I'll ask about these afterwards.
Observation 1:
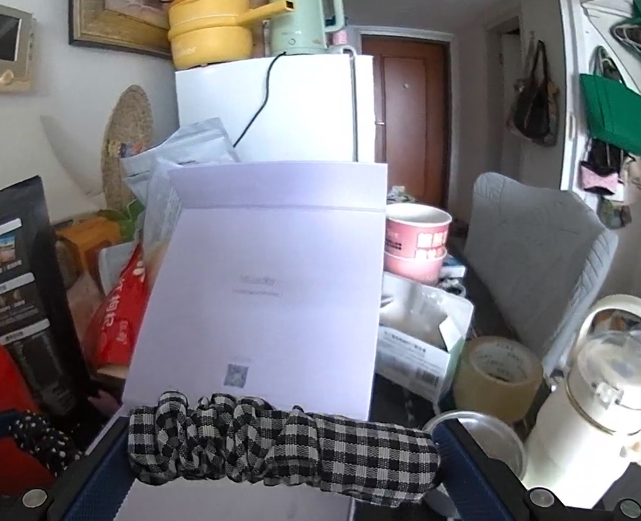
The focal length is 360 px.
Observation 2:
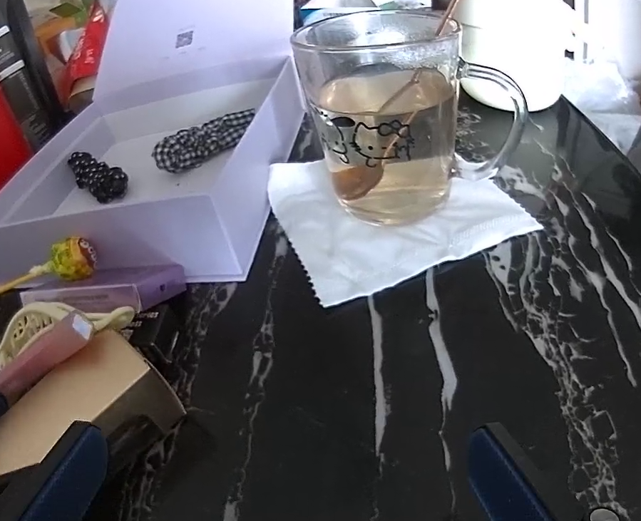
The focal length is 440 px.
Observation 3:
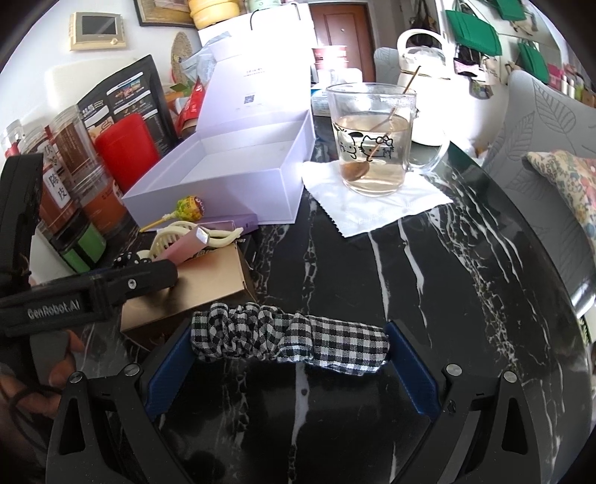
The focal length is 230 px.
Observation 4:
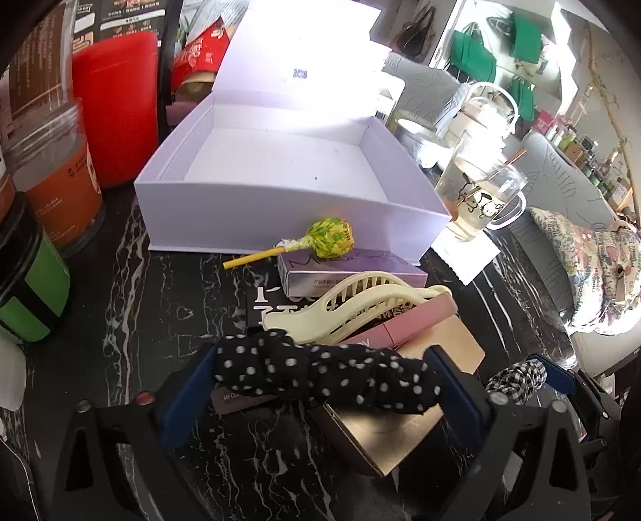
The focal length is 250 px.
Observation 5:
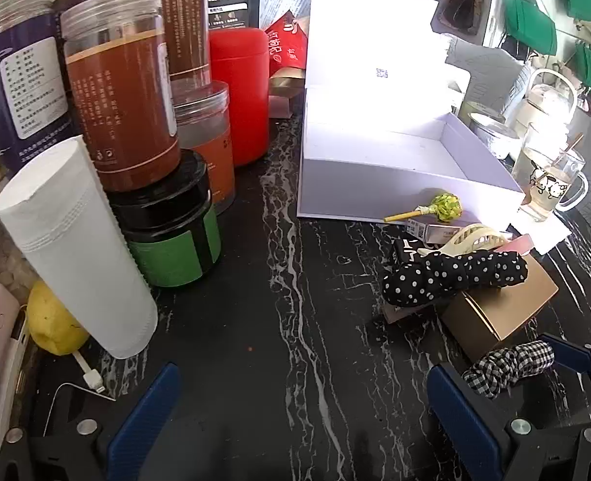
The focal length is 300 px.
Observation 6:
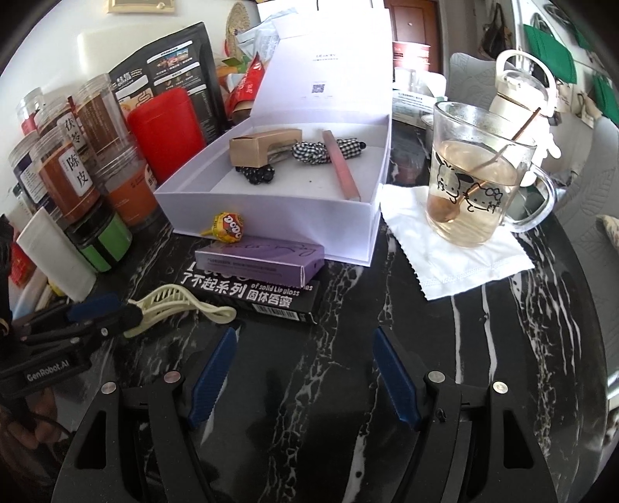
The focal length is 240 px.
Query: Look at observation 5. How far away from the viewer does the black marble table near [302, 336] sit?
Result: Somewhere near 0.183 m.
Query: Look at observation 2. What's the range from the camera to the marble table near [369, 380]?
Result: The depth is 0.180 m.
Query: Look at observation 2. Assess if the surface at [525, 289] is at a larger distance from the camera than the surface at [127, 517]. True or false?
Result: True
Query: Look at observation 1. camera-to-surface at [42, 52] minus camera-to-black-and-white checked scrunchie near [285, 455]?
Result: That's about 0.338 m.
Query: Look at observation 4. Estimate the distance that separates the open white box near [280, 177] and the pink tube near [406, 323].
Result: Approximately 0.186 m.
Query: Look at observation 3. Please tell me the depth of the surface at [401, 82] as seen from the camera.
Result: It's about 0.248 m away.
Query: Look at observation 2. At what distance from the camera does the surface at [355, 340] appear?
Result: Roughly 0.197 m from the viewpoint.
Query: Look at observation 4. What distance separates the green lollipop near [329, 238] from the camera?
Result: 0.141 m or so.
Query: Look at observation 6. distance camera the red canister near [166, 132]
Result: Looks like 0.248 m.
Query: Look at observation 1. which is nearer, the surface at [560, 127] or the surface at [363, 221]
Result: The surface at [363, 221] sits closer.
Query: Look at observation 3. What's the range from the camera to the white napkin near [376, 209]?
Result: Approximately 0.206 m.
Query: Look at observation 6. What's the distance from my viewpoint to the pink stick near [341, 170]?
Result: I'd estimate 0.233 m.
